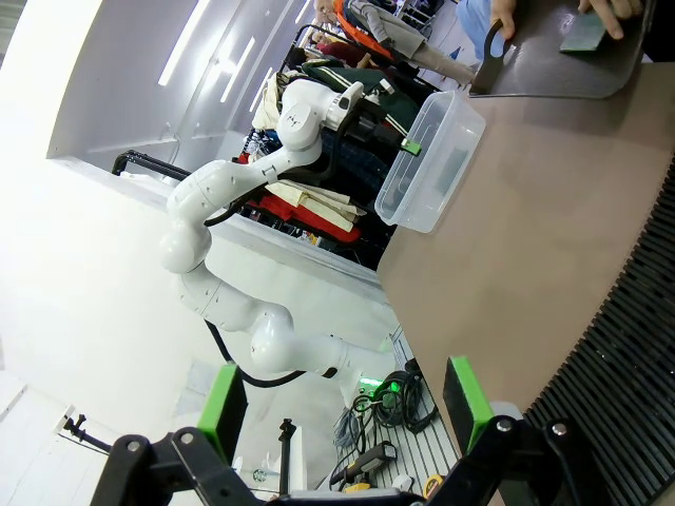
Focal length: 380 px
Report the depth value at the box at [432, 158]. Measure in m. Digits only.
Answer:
0.7
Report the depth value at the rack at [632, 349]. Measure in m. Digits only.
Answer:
0.3
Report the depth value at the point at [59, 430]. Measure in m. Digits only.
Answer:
0.5
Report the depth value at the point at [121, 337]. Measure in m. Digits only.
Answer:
2.1
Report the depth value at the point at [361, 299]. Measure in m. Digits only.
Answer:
2.1
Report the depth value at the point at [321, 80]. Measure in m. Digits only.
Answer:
1.8
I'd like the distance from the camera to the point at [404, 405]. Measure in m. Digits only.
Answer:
0.8
